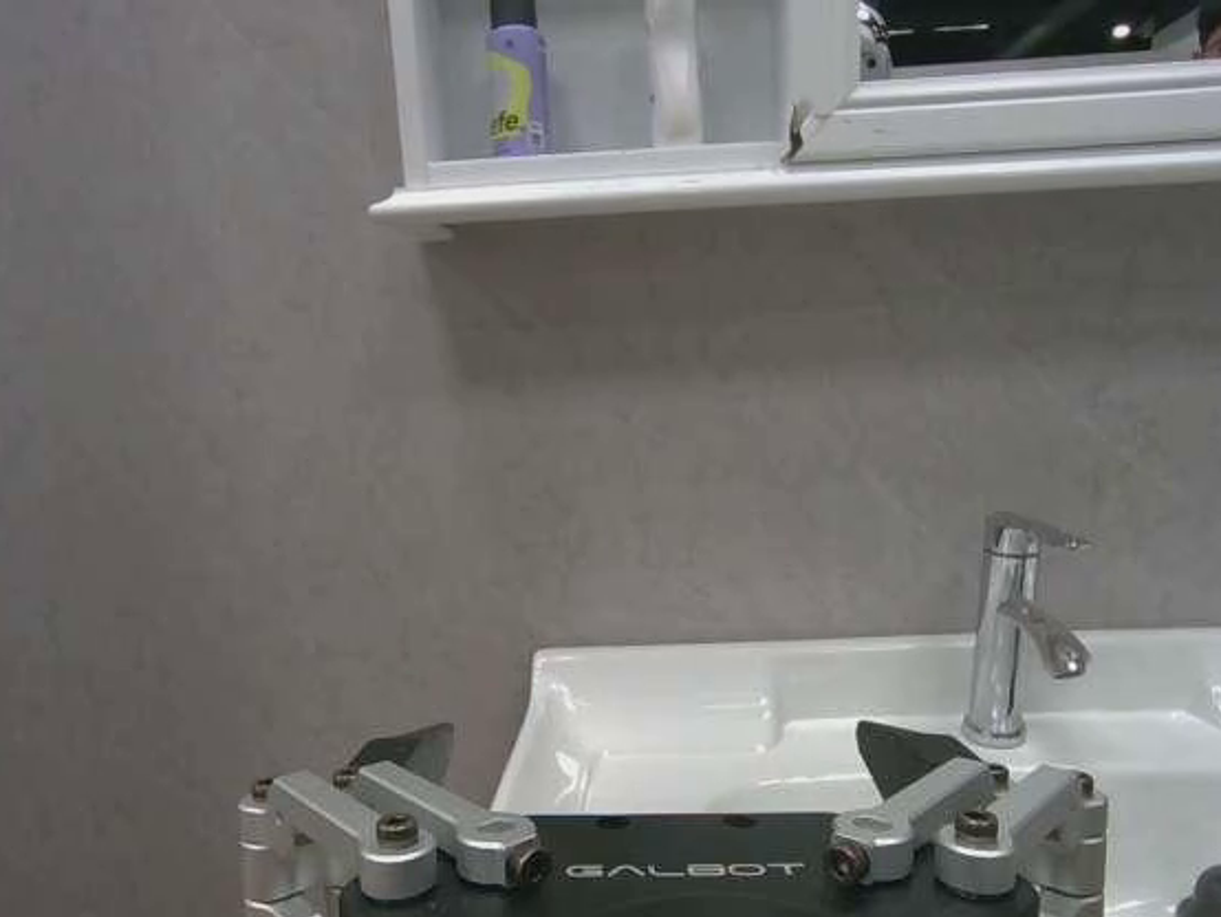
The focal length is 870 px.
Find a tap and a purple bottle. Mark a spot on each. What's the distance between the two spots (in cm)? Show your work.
Tap: pixel (1012, 616), depth ≈ 65.7 cm
Purple bottle: pixel (516, 45), depth ≈ 61.5 cm
Offset in the image plane ≈ 55.6 cm
Depth offset = 65.7 - 61.5 = 4.2 cm
Total distance = √(offset in the image plane² + depth offset²) = √(55.6² + 4.2²) = 55.8 cm
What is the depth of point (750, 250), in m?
0.70
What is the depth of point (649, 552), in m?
0.77
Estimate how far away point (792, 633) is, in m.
0.78
